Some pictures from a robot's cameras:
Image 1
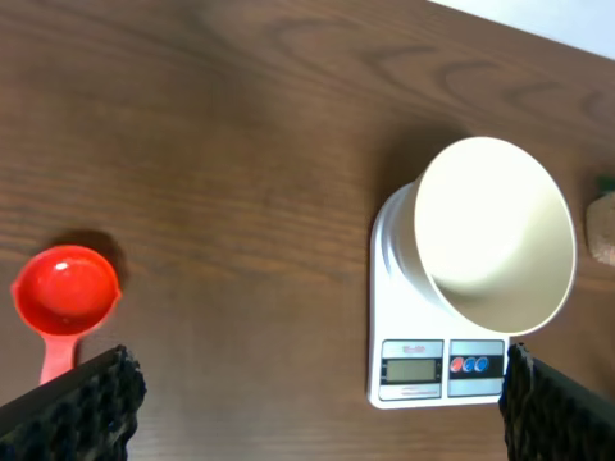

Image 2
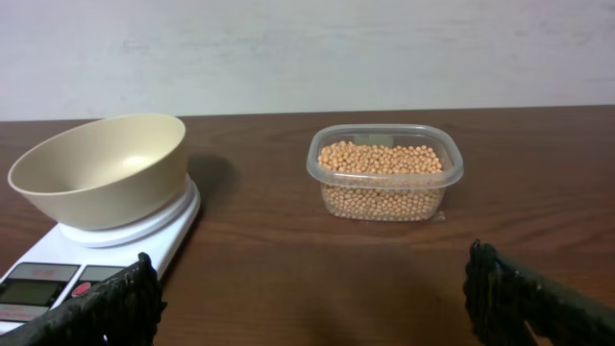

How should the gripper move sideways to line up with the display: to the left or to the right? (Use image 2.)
left
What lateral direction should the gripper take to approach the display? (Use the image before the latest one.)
right
